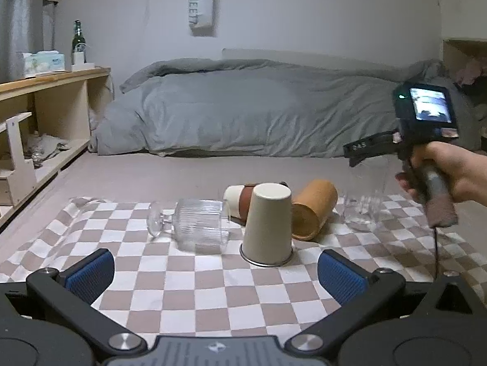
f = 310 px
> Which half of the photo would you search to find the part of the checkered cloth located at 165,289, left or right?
Left
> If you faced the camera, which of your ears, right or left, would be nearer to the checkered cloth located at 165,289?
Right
